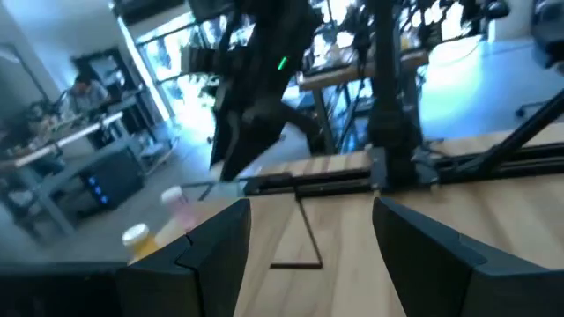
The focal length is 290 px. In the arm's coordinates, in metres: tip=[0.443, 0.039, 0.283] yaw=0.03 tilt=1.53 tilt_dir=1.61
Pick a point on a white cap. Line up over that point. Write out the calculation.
White cap: at (136, 233)
Where the gripper would land: below the picture
Offset right in the picture ≈ -0.206 m
Offset up in the picture ≈ 0.166 m
Picture right, in the arm's axes = (cos(yaw), sin(yaw)) = (cos(0.03), sin(0.03)) = (1.000, 0.030)
Picture up, in the arm's axes = (-sin(yaw), cos(yaw)) = (-0.030, 1.000)
Move = offset right · picture right + offset up · picture up = -0.206 · (1.000, 0.030) + 0.166 · (-0.030, 1.000) = (-0.211, 0.160) m
Target = tip + move = (0.443, 0.039) + (-0.211, 0.160) = (0.232, 0.199) m
Distance to move = √((-0.211)² + 0.160²) = 0.265 m
Already lined up (within 0.02 m)? 0.265 ≥ 0.02, so no
